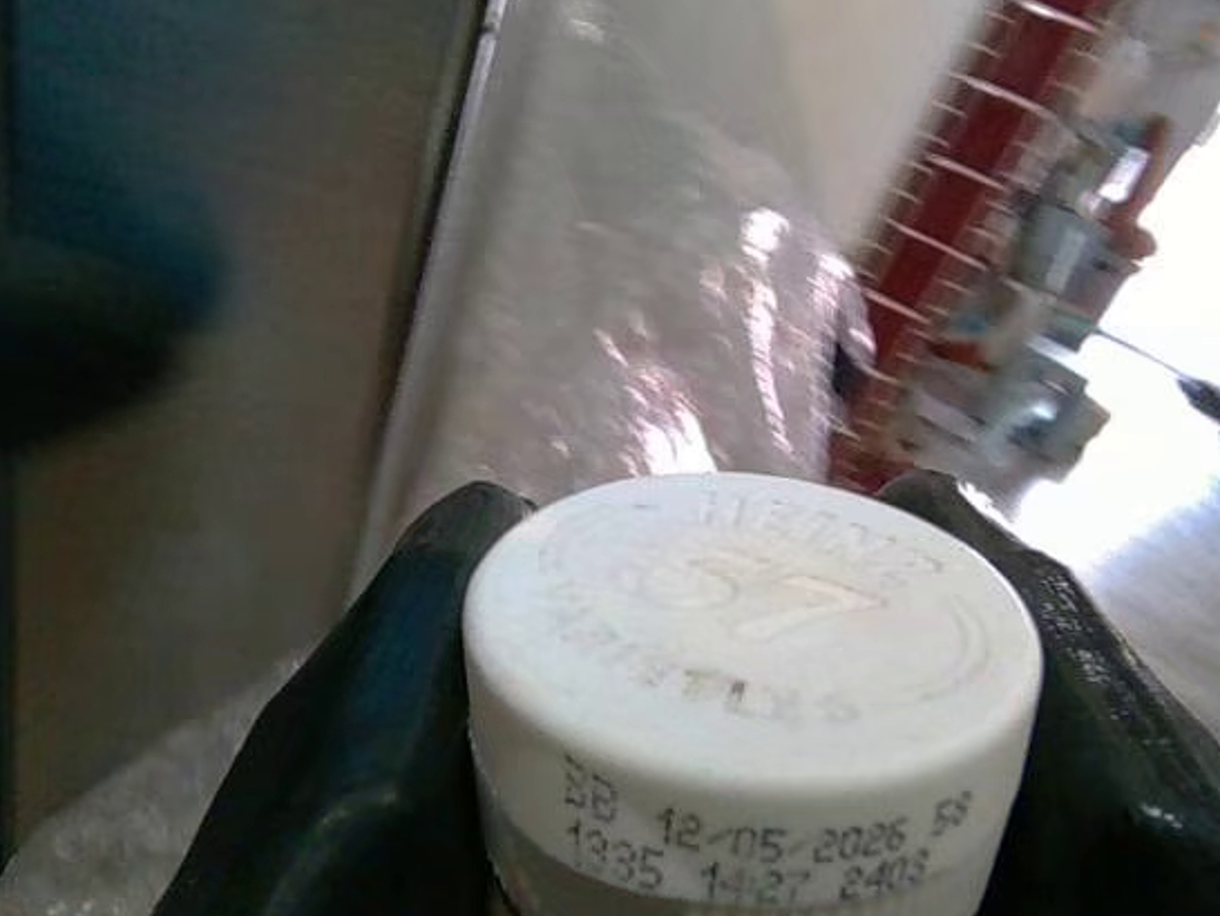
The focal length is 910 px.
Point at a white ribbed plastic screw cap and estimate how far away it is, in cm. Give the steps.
Location: (754, 691)
Endpoints: (472, 739), (1026, 739)
Span in the image = 1026 - 472 = 554 px
Real span ≈ 3.5 cm
Distance from the camera = focal length × real span / span in the image = 910 × 3.5 / 554 = 5.7 cm
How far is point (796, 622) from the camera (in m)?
0.062
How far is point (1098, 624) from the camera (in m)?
0.067
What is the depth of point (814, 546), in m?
0.071
